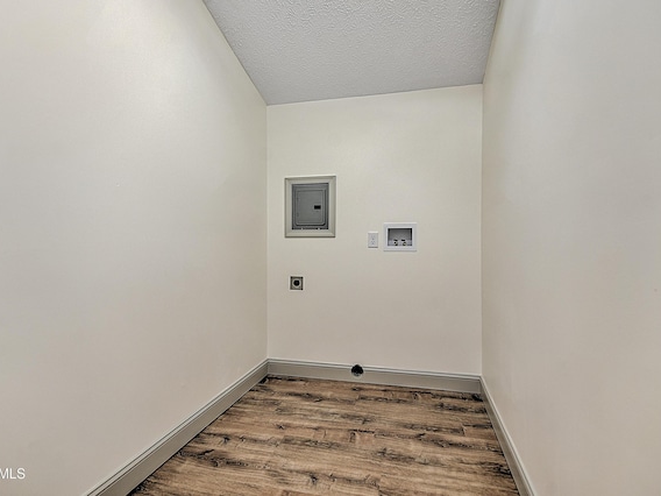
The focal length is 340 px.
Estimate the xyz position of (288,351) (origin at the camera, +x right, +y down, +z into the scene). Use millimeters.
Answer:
(-334, 815, 2689)

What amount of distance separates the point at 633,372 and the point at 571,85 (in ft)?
2.34

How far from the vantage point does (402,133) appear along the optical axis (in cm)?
247

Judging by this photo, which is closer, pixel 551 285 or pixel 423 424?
pixel 551 285

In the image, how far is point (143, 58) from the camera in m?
1.50

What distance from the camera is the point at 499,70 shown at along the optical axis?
1749 mm

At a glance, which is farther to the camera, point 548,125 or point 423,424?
point 423,424

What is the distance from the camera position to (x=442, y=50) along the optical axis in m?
2.08

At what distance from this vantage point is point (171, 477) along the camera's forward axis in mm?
1490

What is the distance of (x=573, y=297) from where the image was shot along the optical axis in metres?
0.87

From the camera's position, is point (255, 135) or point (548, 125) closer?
point (548, 125)

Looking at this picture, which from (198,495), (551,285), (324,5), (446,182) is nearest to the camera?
(551,285)

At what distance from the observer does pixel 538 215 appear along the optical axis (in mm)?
1151

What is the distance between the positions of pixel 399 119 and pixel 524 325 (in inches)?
67.7

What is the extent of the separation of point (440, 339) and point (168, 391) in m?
1.75

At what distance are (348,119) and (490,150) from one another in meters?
1.06

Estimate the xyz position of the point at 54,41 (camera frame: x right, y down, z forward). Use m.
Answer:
(-0.90, -0.67, 1.12)

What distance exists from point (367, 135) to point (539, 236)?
1659 millimetres

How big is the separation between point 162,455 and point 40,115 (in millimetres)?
1460

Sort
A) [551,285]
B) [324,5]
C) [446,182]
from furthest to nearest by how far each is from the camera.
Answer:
[446,182] > [324,5] > [551,285]

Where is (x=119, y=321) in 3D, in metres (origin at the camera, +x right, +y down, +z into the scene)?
(-0.85, 0.30, 1.38)

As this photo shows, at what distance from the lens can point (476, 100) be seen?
2336mm

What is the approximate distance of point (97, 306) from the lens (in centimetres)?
128
